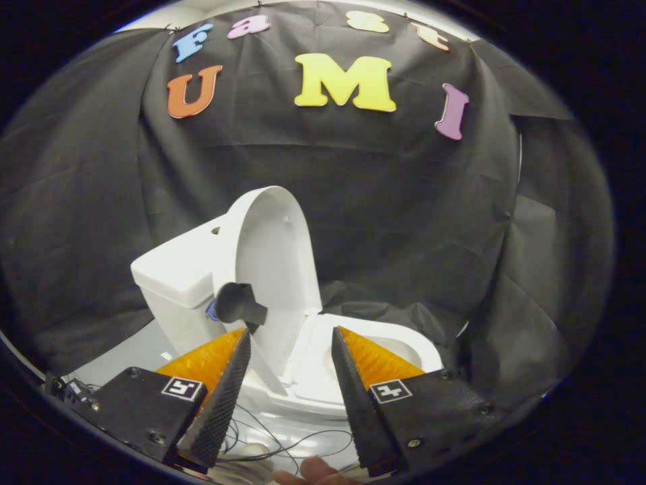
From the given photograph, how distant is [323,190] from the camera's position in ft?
2.997

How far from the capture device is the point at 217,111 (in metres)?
0.685

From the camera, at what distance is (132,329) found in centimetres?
65.4

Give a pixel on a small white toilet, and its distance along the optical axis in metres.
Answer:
(177,279), 0.195 metres

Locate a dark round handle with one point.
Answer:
[239,303]

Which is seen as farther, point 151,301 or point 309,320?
point 309,320

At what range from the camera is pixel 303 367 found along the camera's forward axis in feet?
1.380

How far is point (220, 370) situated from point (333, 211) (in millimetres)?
920

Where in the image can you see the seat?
(318, 367)

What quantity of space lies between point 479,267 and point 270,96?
4.191 feet

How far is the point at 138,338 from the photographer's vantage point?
24.59 inches

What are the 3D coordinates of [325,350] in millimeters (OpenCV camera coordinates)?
(14, 310, 482)

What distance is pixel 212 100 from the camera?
0.648 m

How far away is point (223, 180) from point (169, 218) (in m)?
0.384

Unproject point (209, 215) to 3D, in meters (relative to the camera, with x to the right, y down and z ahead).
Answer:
(-0.542, -0.154, 0.937)

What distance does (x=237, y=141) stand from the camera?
0.784 m

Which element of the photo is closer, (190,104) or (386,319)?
(190,104)

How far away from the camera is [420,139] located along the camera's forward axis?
734mm

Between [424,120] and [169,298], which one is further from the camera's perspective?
[424,120]

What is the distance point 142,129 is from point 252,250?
3.391ft
